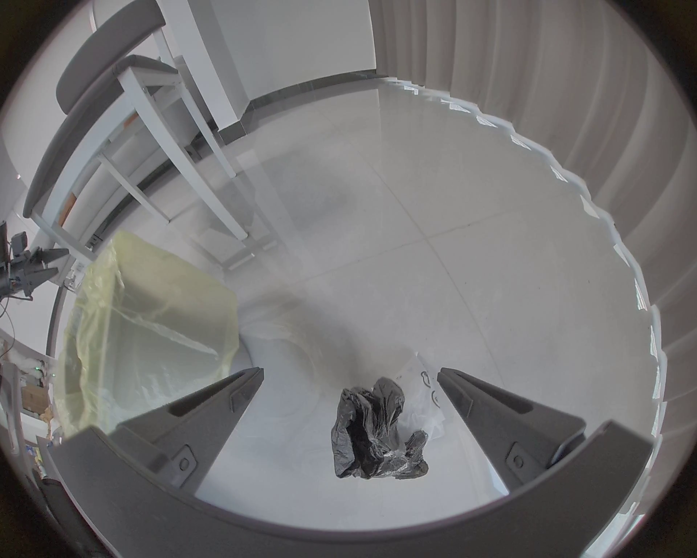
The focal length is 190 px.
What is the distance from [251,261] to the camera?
0.379m

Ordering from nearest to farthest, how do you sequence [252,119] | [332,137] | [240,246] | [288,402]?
1. [288,402]
2. [240,246]
3. [332,137]
4. [252,119]

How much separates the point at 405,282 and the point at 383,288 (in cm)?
3.9

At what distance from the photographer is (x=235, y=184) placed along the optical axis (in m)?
0.548

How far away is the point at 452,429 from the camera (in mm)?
201

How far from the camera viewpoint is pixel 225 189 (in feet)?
1.793

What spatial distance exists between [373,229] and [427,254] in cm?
11.6

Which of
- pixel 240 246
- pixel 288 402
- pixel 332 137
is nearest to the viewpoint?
pixel 288 402

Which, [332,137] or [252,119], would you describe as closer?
[332,137]

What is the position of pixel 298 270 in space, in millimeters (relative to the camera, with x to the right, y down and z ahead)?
(-94, -17, 350)

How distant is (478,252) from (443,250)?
0.240 ft

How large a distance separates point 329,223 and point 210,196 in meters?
0.250

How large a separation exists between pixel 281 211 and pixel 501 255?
49.8 cm

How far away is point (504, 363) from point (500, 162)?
0.596 metres

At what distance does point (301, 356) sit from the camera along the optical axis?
0.919 feet

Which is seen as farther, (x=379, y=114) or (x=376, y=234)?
(x=379, y=114)

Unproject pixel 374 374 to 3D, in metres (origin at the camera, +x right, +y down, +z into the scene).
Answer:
(0.038, 0.137, 0.255)

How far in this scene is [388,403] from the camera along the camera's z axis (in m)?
0.109

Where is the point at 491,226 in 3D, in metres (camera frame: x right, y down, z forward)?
(0.307, -0.115, 0.335)

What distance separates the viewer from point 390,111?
0.681m

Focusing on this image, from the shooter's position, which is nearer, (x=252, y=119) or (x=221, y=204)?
(x=221, y=204)

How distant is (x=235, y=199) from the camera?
1.649 feet

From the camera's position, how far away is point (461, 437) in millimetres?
193
